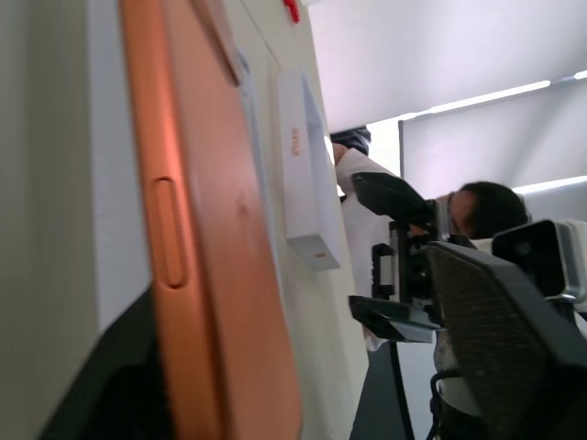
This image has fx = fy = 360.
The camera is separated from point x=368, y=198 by 8.2 in.
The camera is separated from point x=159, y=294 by 2.3 in.
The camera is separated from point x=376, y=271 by 9.3 in.
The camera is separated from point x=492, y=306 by 2.8 in.
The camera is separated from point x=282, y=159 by 12.5 in.
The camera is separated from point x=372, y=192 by 8.0 in.
